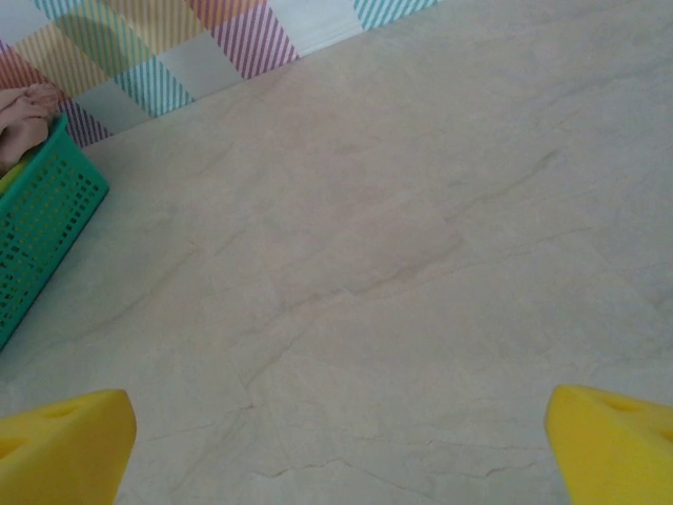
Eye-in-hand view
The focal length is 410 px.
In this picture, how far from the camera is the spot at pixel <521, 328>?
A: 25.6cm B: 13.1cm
A

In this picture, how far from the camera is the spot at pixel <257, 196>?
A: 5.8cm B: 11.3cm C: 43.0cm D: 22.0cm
C

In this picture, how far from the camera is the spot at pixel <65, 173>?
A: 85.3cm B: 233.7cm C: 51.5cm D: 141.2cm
C

